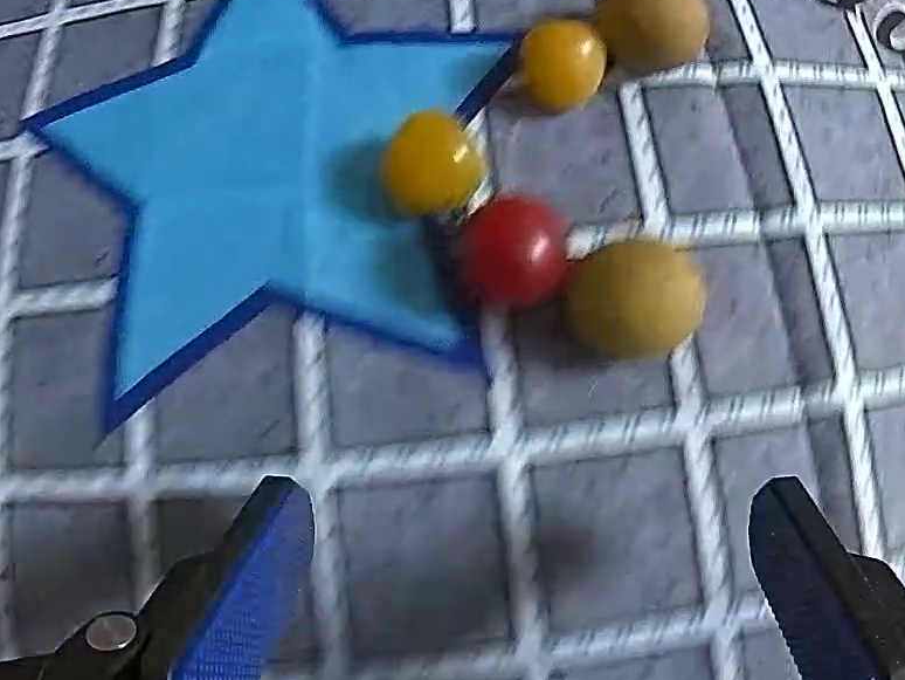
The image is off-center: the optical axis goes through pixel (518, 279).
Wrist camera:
Q: What is the camera-relative position of the blue star, in centimeters, with the axes x right, y down, z forward?
A: (-5.7, -2.7, 15.6)
